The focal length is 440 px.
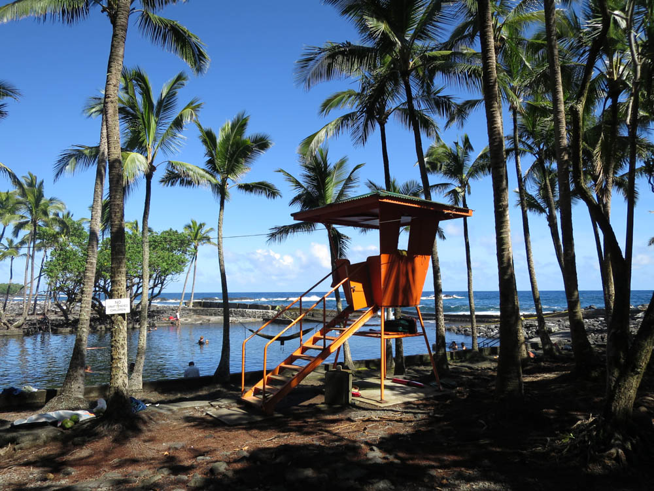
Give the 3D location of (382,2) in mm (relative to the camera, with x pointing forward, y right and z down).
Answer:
(14297, 1814, -7955)

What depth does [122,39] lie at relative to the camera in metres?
10.5

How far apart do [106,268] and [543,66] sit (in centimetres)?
4283

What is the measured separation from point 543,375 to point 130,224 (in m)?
49.9

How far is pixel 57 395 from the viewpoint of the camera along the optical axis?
1159cm

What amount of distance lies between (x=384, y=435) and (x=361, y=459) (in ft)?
4.70

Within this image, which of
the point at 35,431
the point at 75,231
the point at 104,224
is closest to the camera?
the point at 35,431

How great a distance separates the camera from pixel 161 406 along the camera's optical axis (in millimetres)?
10727

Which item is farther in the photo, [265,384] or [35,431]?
[265,384]

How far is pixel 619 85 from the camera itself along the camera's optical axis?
9.12m

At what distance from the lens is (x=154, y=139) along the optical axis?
16.0m

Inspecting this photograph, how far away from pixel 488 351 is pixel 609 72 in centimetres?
1410

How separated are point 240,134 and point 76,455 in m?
12.7

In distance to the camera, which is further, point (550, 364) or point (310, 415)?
point (550, 364)

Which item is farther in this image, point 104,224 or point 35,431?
point 104,224

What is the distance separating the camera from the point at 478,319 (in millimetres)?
61250

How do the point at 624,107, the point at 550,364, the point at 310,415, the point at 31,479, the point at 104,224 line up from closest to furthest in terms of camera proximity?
the point at 31,479
the point at 310,415
the point at 624,107
the point at 550,364
the point at 104,224

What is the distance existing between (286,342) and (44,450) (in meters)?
34.3

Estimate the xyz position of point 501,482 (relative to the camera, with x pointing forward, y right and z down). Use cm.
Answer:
(571, 229, 311)

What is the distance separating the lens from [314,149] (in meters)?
17.8

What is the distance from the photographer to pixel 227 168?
17.5 meters

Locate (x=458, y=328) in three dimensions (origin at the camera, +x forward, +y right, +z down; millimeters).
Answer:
(52062, 15677, 9969)

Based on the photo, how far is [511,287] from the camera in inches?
361
